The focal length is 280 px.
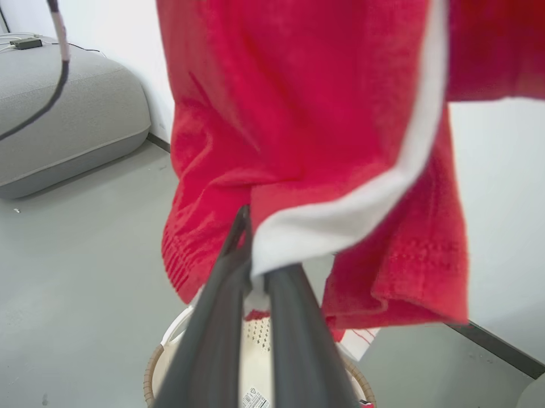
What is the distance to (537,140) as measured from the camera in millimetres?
369

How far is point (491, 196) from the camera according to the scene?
0.437 metres

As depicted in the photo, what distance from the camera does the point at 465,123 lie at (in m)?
0.424

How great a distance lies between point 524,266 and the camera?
0.442 meters

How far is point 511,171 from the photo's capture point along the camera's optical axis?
0.406 meters

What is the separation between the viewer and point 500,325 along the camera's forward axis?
19.64 inches

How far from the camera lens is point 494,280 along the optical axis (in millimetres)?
480

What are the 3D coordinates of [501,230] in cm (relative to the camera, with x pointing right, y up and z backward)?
(33.8, -3.9, -44.4)

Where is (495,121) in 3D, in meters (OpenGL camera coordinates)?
(0.294, 0.109, -0.394)

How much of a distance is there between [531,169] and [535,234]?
0.098 m

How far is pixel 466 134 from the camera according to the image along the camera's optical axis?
1.401 feet

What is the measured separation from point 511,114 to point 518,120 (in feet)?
0.034

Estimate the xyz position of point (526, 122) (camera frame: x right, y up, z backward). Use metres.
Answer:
(0.312, 0.100, -0.367)

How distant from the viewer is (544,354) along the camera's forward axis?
1.549 feet
